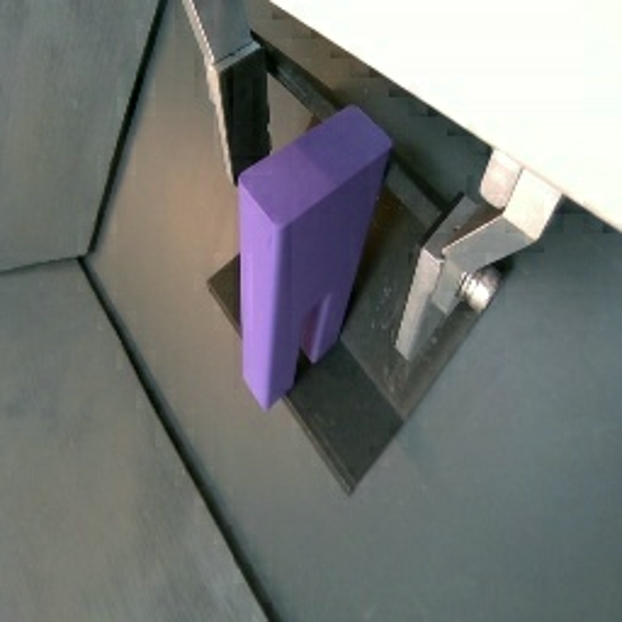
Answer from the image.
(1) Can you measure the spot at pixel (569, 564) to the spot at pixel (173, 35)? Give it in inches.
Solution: 13.2 in.
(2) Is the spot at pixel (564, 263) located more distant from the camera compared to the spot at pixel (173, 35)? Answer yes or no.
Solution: No.
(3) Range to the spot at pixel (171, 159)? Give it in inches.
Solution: 11.3 in.
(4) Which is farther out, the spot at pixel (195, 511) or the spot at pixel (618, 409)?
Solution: The spot at pixel (195, 511).
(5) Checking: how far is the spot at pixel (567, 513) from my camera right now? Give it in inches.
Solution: 6.5 in.
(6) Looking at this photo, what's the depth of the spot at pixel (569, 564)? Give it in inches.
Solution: 6.6 in.
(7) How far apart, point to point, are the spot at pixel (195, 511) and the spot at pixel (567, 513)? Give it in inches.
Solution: 9.1 in.
